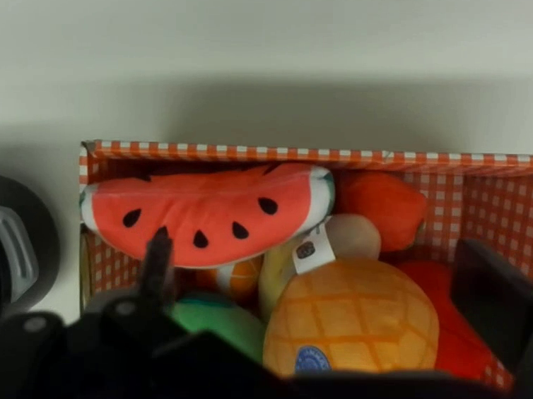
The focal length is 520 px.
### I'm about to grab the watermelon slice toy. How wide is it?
about 5.2 centimeters

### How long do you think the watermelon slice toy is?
about 12.8 centimeters

